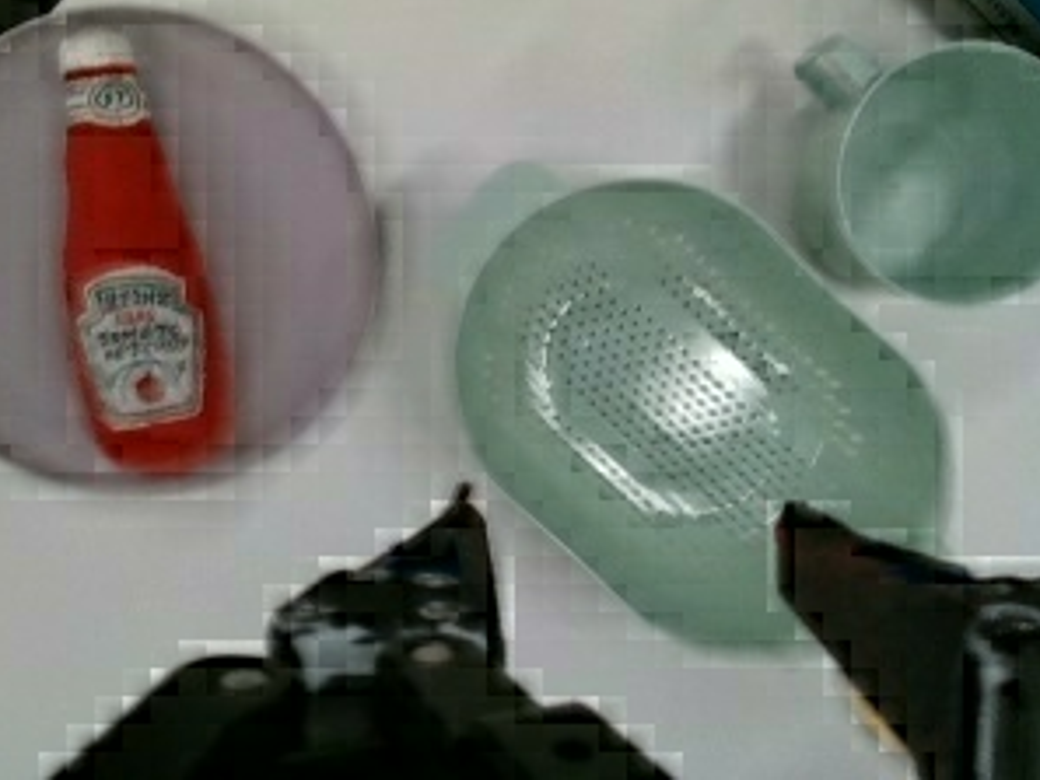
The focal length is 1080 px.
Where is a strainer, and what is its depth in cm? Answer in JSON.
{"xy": [698, 403], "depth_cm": 54.5}
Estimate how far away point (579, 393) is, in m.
0.55
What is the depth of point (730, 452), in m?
0.54
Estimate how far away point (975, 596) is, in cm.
12.9
